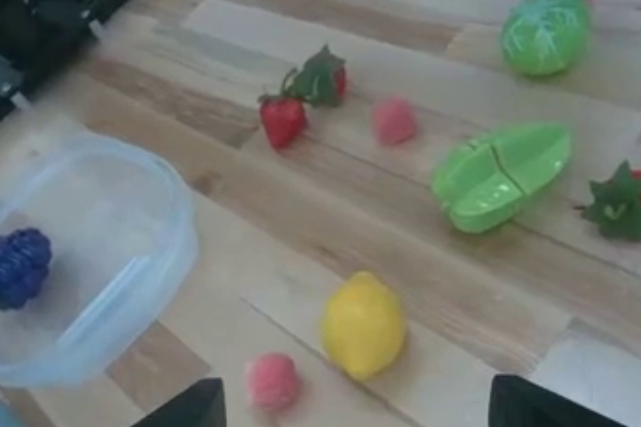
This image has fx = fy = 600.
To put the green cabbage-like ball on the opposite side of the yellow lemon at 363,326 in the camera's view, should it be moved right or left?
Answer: Left
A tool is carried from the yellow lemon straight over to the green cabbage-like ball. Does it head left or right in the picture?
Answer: Right
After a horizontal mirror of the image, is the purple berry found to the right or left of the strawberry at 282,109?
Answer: Right
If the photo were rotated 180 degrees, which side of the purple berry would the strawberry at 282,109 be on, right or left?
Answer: Left
